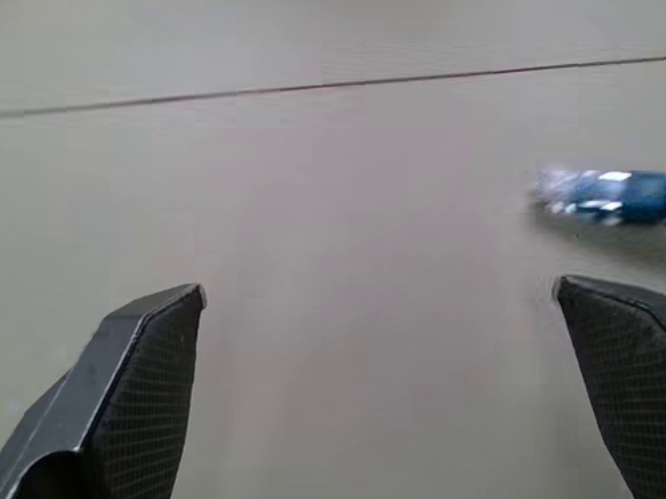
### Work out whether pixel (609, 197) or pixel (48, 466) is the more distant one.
Pixel (609, 197) is the farther one.

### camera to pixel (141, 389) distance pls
It's roughly 67 millimeters from the lens.

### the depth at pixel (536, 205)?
I'd say 139 millimeters.

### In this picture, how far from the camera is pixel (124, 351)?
Its depth is about 66 millimeters.

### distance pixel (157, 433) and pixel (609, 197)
Approximately 117 millimeters.

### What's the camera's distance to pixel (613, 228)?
The camera is 132 millimeters from pixel (613, 228).

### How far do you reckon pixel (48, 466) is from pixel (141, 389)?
15 millimeters

